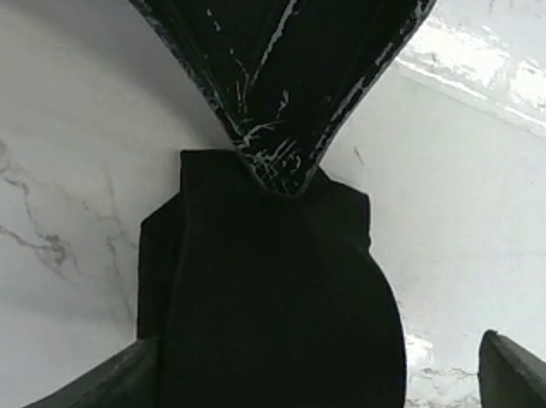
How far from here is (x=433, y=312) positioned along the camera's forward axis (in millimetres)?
216

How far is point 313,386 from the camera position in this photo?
0.473 feet

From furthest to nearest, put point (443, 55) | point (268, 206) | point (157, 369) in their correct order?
point (443, 55) > point (268, 206) > point (157, 369)

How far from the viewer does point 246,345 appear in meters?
0.145

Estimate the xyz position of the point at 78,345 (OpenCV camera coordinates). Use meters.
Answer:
(-0.058, 0.042, 0.202)

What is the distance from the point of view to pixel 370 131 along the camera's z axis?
0.203 m

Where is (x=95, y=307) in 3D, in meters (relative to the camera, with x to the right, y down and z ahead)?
(-0.052, 0.031, 0.200)

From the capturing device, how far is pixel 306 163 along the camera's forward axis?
0.179m

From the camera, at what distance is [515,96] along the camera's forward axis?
0.681 ft

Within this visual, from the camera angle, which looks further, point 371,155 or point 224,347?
point 371,155

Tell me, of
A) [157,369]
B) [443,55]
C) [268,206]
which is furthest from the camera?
[443,55]

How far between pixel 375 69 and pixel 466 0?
0.069 m

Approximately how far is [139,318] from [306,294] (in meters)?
0.062

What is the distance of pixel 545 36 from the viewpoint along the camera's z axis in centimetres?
20.6

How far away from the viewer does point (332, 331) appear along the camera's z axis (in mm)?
147

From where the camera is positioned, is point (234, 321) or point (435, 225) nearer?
point (234, 321)

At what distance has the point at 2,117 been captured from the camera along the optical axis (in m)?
0.189

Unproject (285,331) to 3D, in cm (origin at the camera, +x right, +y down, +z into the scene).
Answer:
(0.3, 2.8, 14.7)

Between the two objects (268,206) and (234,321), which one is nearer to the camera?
(234,321)

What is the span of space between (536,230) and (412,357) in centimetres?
5.9

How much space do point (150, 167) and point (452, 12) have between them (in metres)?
0.099

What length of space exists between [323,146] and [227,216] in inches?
1.19

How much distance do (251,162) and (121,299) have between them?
6.0cm
